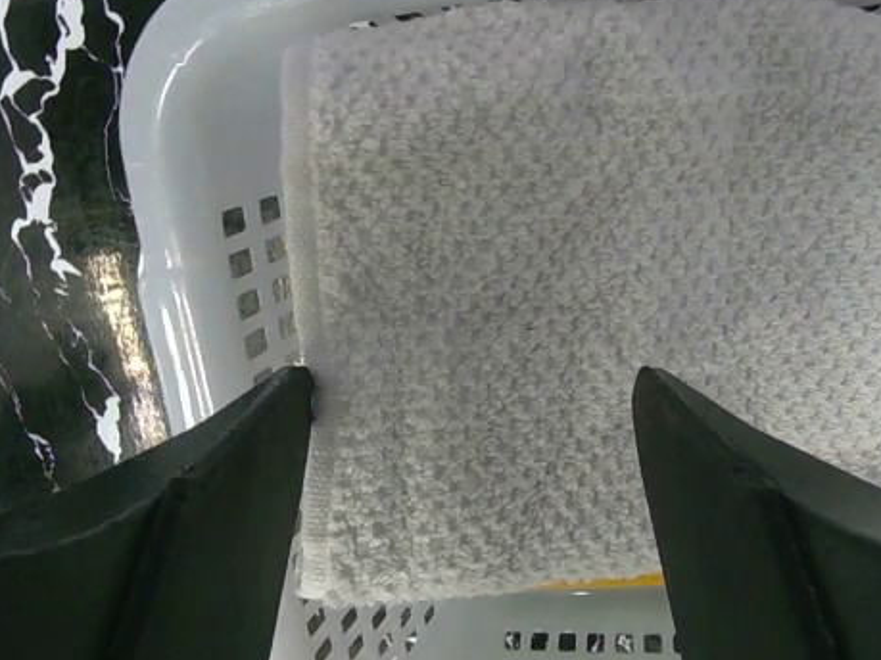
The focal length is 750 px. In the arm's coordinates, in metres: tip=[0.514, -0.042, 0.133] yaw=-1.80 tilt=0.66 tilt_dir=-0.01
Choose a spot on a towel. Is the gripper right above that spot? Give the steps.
Towel: at (799, 202)
Going straight down, the gripper lands at: (476, 374)
Gap right in the picture ≈ 0.065 m
Gap up in the picture ≈ 0.034 m
Picture right, in the arm's axes = (cos(yaw), sin(yaw)) = (cos(-1.80), sin(-1.80)) = (-0.227, -0.974)
Picture up, in the arm's axes = (-sin(yaw), cos(yaw)) = (0.974, -0.227)
Move = gap right · picture right + gap up · picture up = 0.065 · (-0.227, -0.974) + 0.034 · (0.974, -0.227) = (0.018, -0.071) m
Goal = tip + move = (0.514, -0.042) + (0.018, -0.071) = (0.532, -0.113) m
Length of the move = √(0.018² + (-0.071)²) = 0.073 m
Lined up (within 0.02 m)? 0.073 ≥ 0.02, so no
